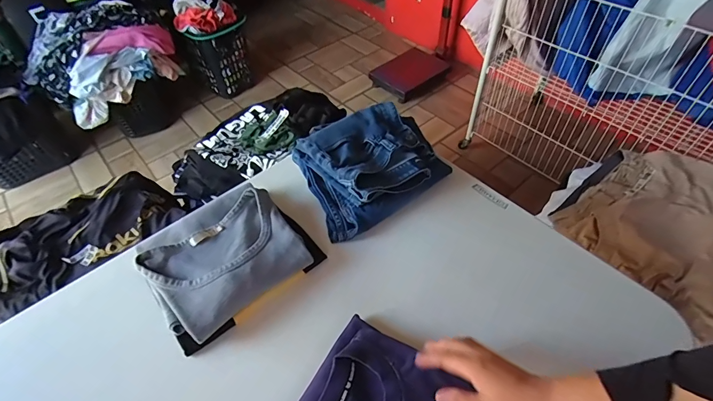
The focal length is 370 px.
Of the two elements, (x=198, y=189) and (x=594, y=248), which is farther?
(x=198, y=189)

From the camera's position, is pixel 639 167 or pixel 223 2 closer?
pixel 639 167

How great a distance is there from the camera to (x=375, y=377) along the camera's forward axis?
0.49m

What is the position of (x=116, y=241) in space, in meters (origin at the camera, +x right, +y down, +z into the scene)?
(-0.627, 0.107, 0.977)

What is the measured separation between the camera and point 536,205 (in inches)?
70.50

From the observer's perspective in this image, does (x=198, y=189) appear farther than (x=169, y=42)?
No

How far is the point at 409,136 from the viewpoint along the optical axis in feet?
2.42

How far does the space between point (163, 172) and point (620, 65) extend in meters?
1.98

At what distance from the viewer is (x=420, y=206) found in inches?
29.24

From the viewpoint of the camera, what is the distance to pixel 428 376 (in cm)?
48.1

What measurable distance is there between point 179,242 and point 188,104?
5.692 ft

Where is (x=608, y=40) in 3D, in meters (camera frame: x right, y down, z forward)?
(0.900, -0.574, 1.340)

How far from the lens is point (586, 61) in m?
1.21

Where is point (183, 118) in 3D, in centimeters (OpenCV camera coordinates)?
(-97.4, -46.4, 210.7)

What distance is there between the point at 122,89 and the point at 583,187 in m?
1.95

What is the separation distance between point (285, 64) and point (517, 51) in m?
1.55

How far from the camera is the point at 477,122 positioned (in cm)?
196.9

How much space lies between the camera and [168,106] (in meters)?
2.02

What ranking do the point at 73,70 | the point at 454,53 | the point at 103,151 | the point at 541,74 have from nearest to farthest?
the point at 541,74, the point at 73,70, the point at 103,151, the point at 454,53

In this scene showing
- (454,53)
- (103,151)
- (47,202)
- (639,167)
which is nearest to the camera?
(639,167)

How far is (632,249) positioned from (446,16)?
1739mm

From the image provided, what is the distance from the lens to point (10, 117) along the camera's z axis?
1621 millimetres

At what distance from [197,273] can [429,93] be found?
1.80m
